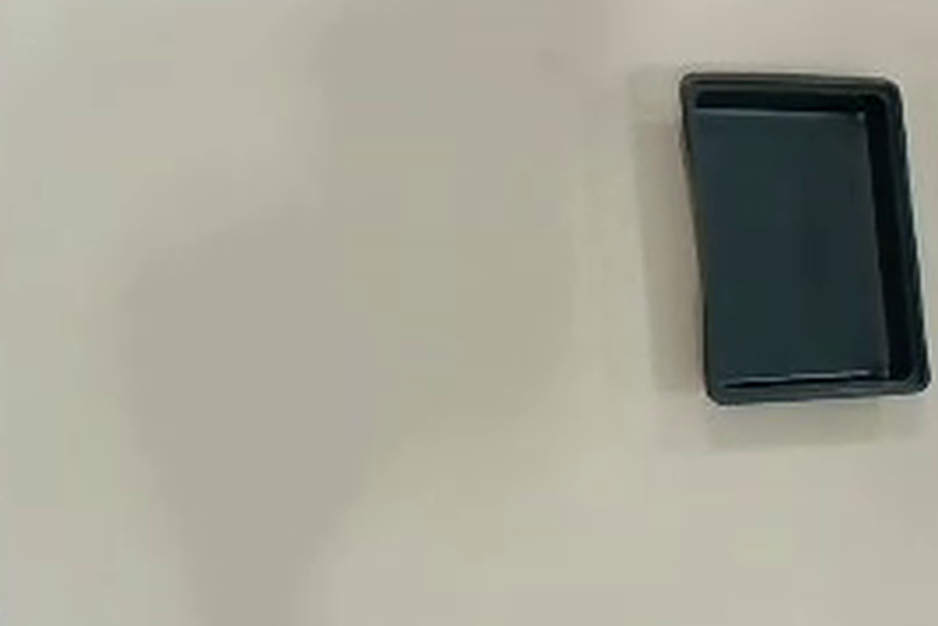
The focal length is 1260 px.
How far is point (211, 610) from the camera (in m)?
0.633
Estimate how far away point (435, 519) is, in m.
0.668
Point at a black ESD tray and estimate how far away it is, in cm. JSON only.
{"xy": [799, 173], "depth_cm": 73.4}
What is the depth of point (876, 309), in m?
0.745
